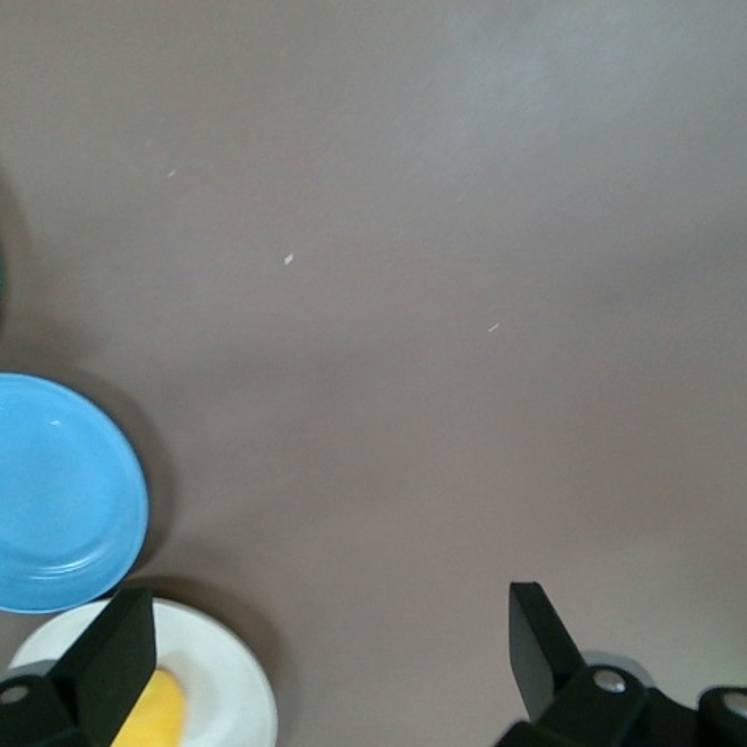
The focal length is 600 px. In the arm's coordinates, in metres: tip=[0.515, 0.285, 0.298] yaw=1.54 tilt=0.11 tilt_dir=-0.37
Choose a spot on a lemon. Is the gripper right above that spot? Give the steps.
Lemon: at (161, 713)
Spot straight below the gripper: (369, 366)
Gap right in the picture ≈ -0.168 m
Gap up in the picture ≈ -0.269 m
Picture right, in the arm's axes = (cos(yaw), sin(yaw)) = (cos(1.54), sin(1.54)) = (0.031, 1.000)
Picture up, in the arm's axes = (-sin(yaw), cos(yaw)) = (-1.000, 0.031)
Move = gap right * picture right + gap up * picture up = -0.168 * (0.031, 1.000) + (-0.269) * (-1.000, 0.031) = (0.264, -0.176) m
Goal = tip + move = (0.515, 0.285) + (0.264, -0.176) = (0.779, 0.109) m
Length of the move = sqrt(0.264^2 + (-0.176)^2) = 0.317 m
Lined up (within 0.02 m)? 0.317 >= 0.02, so no
